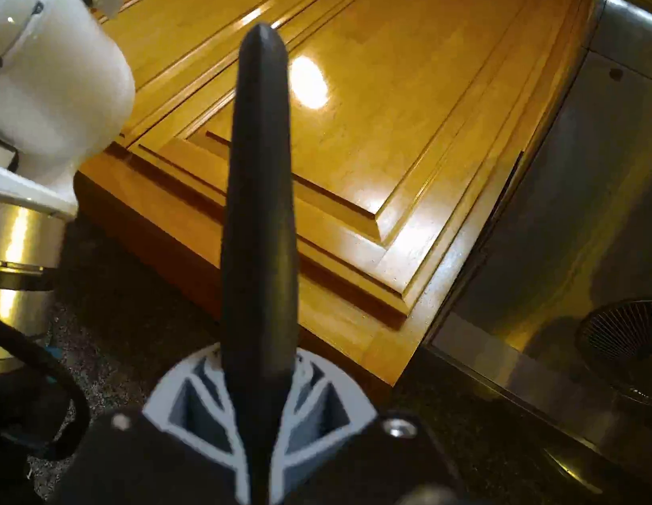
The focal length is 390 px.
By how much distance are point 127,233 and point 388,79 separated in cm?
46.9

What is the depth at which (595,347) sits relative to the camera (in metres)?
0.476

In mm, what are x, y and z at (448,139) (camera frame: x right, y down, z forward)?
(152, -138, 488)

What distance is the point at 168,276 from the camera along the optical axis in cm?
65.8

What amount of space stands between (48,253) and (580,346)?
575 millimetres

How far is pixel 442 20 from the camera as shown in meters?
0.641

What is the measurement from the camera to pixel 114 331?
2.151 feet

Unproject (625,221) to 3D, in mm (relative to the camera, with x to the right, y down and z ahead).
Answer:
(274, -27, 347)

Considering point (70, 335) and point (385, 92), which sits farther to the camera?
point (70, 335)

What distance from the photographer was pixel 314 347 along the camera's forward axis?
0.399 metres

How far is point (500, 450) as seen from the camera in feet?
1.906

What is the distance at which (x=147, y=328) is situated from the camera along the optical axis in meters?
0.661

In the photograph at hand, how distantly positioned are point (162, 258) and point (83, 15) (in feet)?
1.553

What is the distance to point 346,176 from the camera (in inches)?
17.85

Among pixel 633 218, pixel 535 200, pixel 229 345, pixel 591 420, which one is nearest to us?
pixel 229 345

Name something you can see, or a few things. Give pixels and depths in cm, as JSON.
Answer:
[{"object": "wooden cabinet doors", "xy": [334, 155], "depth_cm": 47.0}]

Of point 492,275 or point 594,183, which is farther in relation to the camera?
point 492,275

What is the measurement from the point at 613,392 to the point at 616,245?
0.885ft
